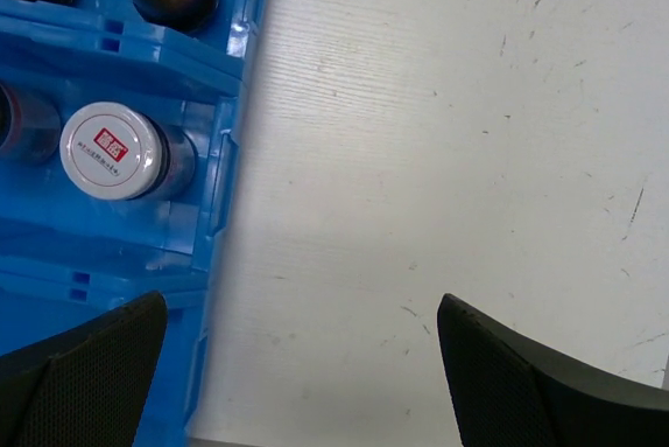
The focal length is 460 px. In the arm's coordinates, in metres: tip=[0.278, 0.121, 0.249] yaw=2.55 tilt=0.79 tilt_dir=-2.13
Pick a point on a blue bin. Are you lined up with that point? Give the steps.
Blue bin: at (43, 257)
Where the gripper would land if it went straight down: (320, 245)
Gap right in the image ≈ -0.174 m
Gap up in the image ≈ -0.001 m
Image right, in the arm's axes = (cos(yaw), sin(yaw)) = (cos(2.55), sin(2.55)) = (-0.830, 0.558)
Image up, in the arm's axes = (-sin(yaw), cos(yaw)) = (-0.558, -0.830)
Move = gap right × image right + gap up × image up = -0.174 × (-0.830, 0.558) + (-0.001) × (-0.558, -0.830) = (0.145, -0.096) m
Target = tip + move = (0.278, 0.121) + (0.145, -0.096) = (0.423, 0.025) m
Length of the move = √(0.145² + (-0.096)²) = 0.174 m
Lined up (within 0.02 m)? 0.174 ≥ 0.02, so no
